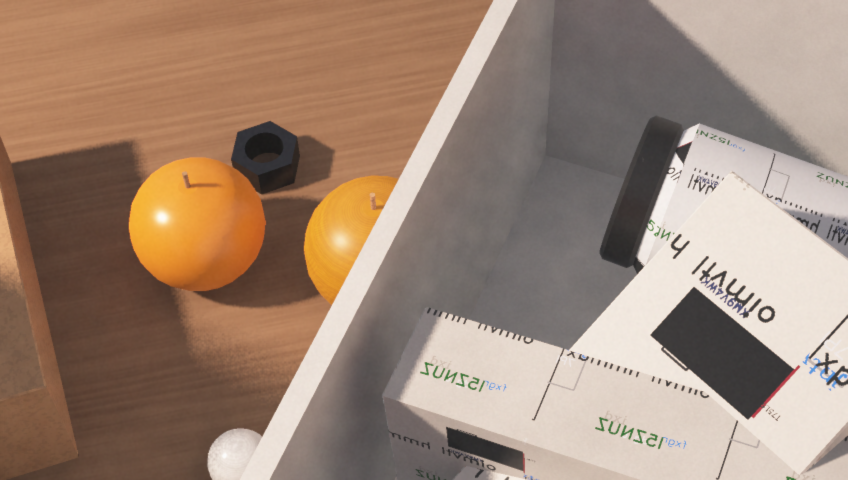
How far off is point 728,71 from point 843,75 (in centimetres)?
5.3

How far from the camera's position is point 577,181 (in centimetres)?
78.6

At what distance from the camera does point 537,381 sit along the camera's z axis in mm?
545

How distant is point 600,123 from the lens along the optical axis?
759 mm

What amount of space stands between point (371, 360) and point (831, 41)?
25.0 cm

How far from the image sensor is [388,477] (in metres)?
0.675

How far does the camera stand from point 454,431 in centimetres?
54.5

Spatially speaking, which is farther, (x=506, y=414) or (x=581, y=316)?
(x=581, y=316)

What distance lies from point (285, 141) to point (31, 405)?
0.207 meters

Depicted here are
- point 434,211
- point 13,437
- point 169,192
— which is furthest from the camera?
point 169,192

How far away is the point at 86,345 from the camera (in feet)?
2.425

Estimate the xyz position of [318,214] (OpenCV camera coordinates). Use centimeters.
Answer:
(-5.0, -1.2, 71.4)

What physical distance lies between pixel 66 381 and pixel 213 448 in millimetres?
97

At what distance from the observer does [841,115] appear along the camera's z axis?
0.688m

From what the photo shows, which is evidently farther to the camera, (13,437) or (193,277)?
(193,277)

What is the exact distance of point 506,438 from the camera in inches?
21.00

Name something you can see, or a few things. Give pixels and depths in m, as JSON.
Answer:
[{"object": "ball", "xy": [232, 453], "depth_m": 0.669}]

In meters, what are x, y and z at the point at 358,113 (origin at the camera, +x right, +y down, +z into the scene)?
(-0.036, -0.069, 0.821)
